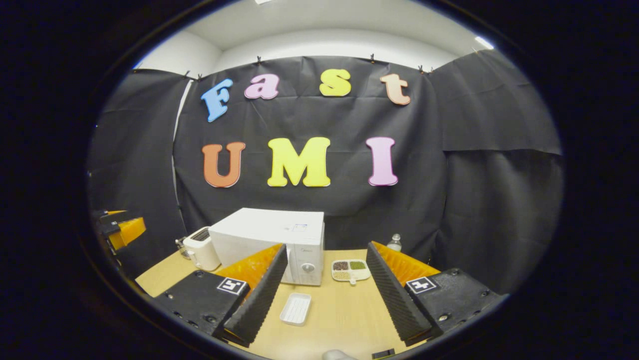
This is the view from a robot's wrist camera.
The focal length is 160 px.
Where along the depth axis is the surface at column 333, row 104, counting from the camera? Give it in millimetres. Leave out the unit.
815
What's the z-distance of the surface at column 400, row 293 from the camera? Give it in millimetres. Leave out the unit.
53
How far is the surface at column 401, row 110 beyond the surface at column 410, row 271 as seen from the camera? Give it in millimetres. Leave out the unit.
706
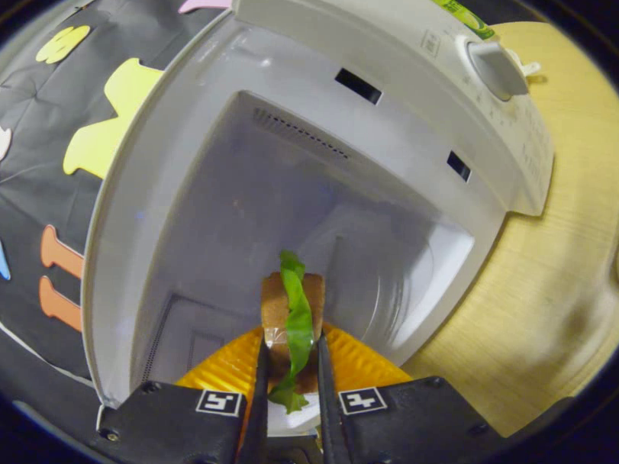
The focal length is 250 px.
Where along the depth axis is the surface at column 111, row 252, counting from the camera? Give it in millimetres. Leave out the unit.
72
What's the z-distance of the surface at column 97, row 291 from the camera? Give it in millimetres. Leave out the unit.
74
